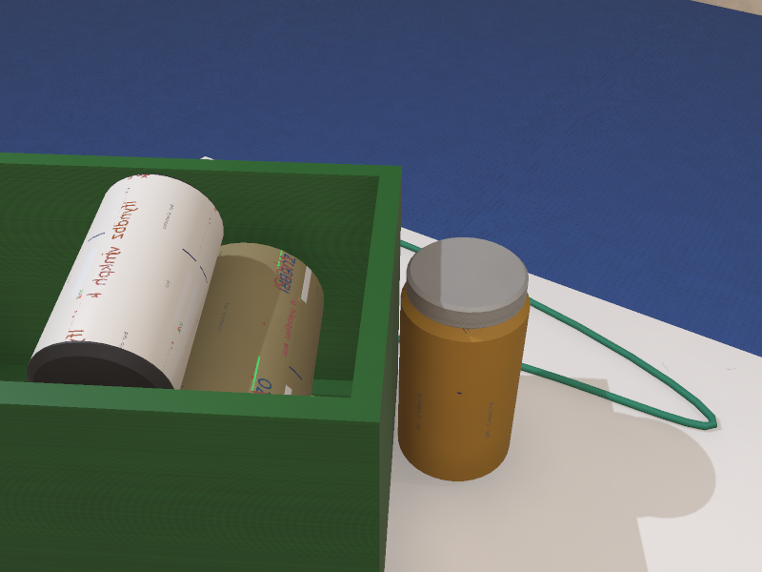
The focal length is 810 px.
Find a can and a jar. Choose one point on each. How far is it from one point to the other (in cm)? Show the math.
Can: pixel (133, 289), depth: about 36.6 cm
Jar: pixel (460, 356), depth: about 43.5 cm
Gap in the image plane: about 15.8 cm
Depth gap = 43.5 - 36.6 = 6.9 cm
Distance = sqrt(gap in the image plane^2 + depth gap^2) = sqrt(15.8^2 + 6.9^2) = 17.2 cm
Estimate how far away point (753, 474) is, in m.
0.512
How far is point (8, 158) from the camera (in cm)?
48.3
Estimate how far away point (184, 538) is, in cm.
37.8
